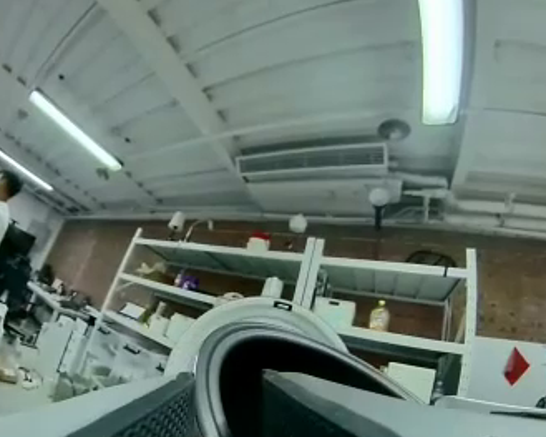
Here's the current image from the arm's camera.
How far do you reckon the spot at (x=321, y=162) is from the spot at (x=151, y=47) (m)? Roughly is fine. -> 1.5 m
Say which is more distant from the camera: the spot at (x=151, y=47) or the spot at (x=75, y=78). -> the spot at (x=75, y=78)
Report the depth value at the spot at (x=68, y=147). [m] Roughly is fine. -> 2.9 m
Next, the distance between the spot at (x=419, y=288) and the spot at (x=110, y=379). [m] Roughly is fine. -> 2.5 m
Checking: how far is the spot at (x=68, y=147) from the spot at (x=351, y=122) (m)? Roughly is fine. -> 3.7 m
